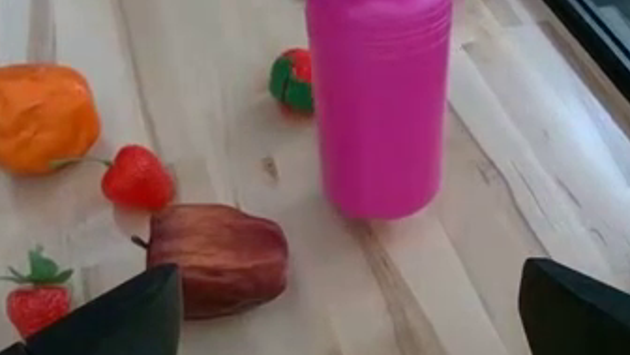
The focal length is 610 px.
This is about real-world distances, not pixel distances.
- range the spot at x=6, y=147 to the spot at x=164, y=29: 178mm
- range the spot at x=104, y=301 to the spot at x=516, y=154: 381mm
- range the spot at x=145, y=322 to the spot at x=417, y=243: 307mm
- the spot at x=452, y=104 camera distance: 455mm
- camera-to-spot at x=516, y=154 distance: 426mm
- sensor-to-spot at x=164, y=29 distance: 490mm
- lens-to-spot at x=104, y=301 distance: 87mm
